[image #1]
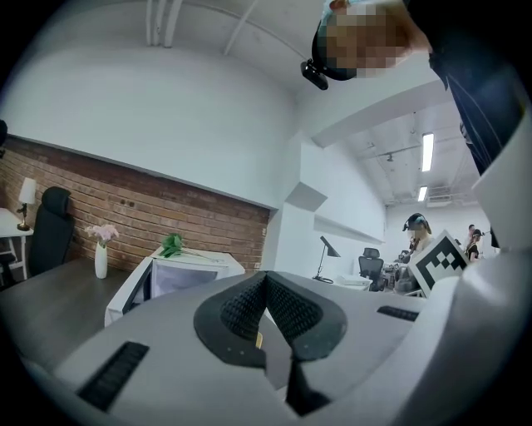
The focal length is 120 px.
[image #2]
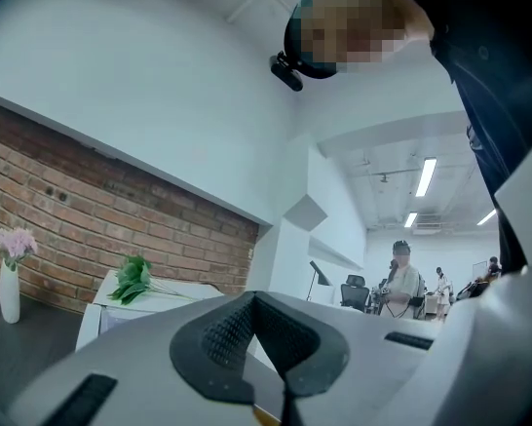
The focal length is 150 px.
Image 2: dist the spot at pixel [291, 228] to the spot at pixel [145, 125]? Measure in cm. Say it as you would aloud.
Ninety-seven centimetres.

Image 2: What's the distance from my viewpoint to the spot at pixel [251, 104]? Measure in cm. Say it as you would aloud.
Eighty-eight centimetres.

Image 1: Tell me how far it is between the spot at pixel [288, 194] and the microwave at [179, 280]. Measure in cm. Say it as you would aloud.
Ninety-three centimetres.

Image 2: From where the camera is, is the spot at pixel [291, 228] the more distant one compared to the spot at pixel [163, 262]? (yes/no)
Yes.

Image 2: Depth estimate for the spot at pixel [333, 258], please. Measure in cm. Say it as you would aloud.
Two hundred twenty-seven centimetres.

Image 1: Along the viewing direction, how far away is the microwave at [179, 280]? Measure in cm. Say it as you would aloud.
Fifty-six centimetres.

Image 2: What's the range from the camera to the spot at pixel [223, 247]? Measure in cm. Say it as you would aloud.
Eighty-one centimetres.

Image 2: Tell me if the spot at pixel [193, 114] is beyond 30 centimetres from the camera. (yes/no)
Yes.

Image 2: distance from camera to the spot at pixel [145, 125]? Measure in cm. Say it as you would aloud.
Forty-two centimetres.

